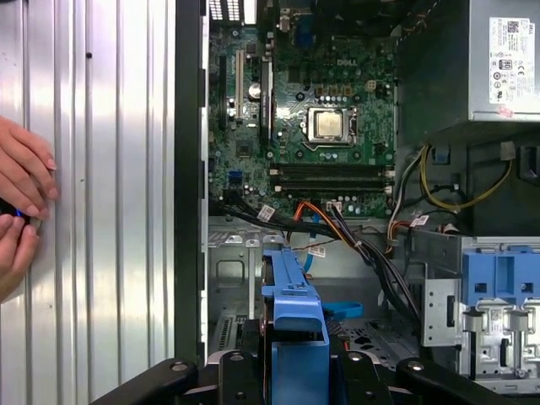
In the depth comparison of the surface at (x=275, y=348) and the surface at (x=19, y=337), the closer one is the surface at (x=275, y=348).
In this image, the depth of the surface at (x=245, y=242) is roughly 29.8 centimeters.
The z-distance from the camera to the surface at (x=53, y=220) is 44.4 centimeters.
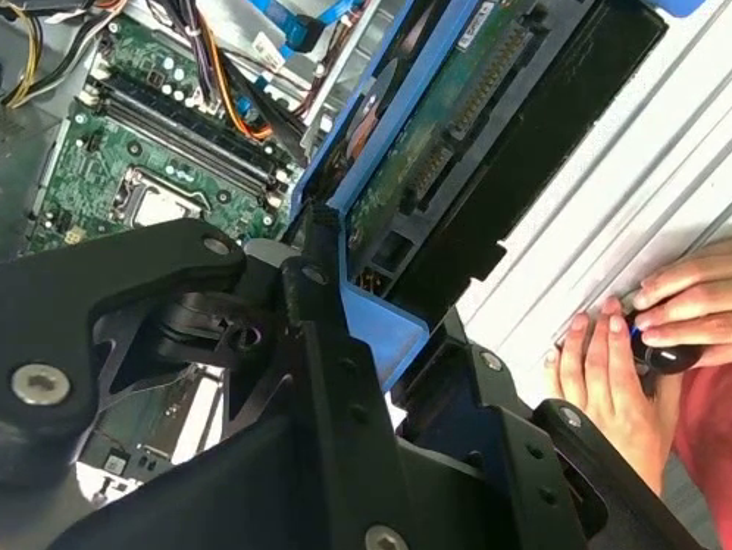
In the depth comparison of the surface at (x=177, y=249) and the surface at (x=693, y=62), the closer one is the surface at (x=177, y=249).
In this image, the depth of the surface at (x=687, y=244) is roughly 50.3 centimeters.
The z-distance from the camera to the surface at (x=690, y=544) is 9.9 centimeters.
